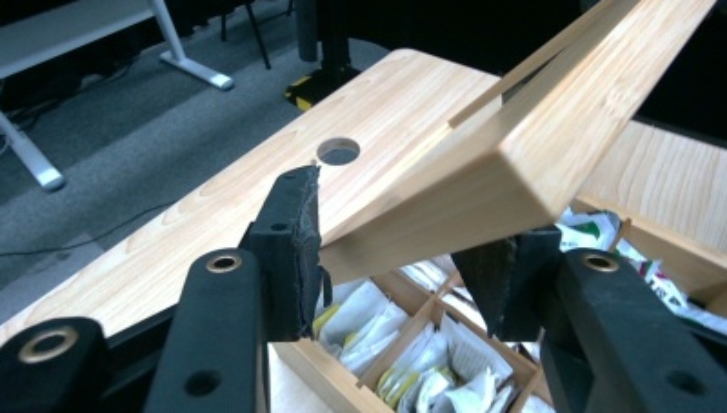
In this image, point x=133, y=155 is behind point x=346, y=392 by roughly 1266 millimetres.
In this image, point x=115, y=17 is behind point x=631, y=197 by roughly 1246 millimetres.
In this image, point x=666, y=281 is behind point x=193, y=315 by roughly 203 millimetres.
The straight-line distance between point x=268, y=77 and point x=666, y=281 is 1795 millimetres.
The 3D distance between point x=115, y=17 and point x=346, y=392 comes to 1977 millimetres.
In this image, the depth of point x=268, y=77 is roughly 1812 millimetres.
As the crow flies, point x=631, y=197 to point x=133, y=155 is 1580 millimetres.
